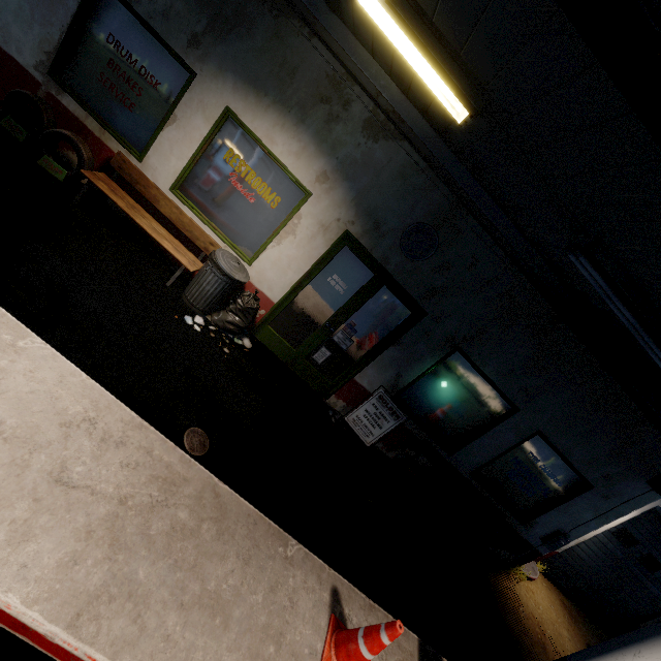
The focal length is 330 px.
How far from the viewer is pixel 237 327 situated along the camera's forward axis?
5543mm

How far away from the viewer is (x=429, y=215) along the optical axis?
5.05 m

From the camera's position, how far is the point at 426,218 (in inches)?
200

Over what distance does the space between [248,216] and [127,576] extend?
474 centimetres

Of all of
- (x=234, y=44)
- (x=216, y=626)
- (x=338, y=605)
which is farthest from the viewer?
(x=234, y=44)

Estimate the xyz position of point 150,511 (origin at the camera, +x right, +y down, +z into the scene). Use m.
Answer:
(-1.45, 1.45, 2.65)

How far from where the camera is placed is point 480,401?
6074 mm

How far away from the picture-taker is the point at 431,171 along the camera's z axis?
191 inches

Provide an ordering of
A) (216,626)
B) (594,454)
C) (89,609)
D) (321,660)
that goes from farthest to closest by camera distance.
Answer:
(594,454)
(321,660)
(216,626)
(89,609)

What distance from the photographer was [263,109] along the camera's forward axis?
482 cm

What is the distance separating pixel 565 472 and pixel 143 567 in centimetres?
721

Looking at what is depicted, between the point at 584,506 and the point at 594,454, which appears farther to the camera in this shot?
the point at 584,506

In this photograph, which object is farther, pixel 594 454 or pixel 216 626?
pixel 594 454

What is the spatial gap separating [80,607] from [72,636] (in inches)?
5.3

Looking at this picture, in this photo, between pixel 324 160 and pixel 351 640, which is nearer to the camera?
pixel 351 640

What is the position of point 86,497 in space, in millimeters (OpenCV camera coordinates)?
(-1780, 1215, 2408)

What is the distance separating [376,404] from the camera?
19.3 ft

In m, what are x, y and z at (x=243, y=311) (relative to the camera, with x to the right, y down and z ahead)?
(-1.43, -0.31, 5.43)

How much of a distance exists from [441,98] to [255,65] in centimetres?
308

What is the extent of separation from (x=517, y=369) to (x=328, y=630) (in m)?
4.72

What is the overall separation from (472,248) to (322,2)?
12.5 feet

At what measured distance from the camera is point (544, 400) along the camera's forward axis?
19.3 feet

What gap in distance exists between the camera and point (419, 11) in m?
2.66
